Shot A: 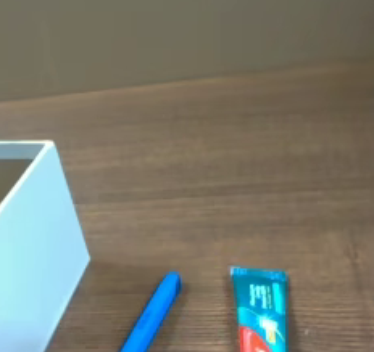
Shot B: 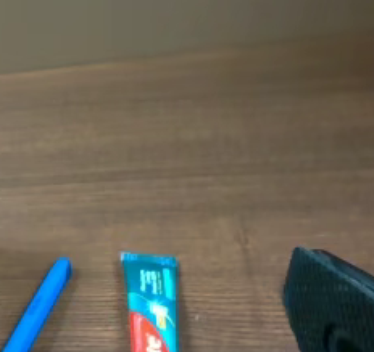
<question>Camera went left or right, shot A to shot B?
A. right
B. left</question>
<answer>A</answer>
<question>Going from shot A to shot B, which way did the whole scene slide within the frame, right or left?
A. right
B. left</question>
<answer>B</answer>
